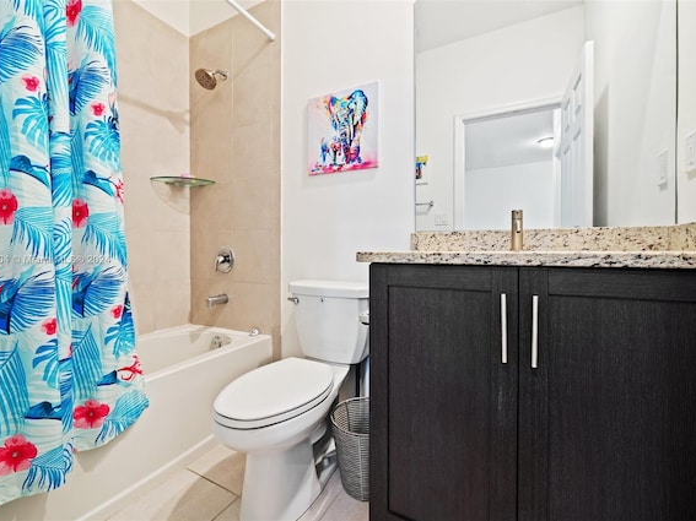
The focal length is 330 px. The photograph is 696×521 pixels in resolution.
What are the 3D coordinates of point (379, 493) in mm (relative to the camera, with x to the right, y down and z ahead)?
(89, 656, 924)

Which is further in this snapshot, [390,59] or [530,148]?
[390,59]

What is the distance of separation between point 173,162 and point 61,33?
104 centimetres

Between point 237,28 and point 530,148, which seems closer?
point 530,148

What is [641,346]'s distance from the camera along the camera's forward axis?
2.16 ft

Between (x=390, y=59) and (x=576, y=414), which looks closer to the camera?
(x=576, y=414)

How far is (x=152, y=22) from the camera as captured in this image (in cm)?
190

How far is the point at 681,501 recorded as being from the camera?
2.08 ft

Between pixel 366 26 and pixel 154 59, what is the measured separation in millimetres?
1272

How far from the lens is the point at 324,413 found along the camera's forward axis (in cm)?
118

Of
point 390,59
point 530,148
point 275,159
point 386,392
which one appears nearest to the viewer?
point 386,392

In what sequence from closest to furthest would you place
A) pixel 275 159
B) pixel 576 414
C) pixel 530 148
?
pixel 576 414 → pixel 530 148 → pixel 275 159

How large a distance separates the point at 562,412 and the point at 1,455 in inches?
58.0

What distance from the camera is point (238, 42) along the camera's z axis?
76.2 inches

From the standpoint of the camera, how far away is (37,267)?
3.07 ft

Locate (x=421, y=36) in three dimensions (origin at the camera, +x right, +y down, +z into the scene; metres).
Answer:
(0.33, -0.99, 1.46)

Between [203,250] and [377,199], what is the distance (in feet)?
3.94

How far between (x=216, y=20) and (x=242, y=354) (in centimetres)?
201

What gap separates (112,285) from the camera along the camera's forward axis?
1.18m

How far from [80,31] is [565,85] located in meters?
1.75

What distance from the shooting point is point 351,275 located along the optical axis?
1653 millimetres

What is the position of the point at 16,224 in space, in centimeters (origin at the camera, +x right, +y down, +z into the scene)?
(-94, -10, 92)

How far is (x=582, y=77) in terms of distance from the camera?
120cm
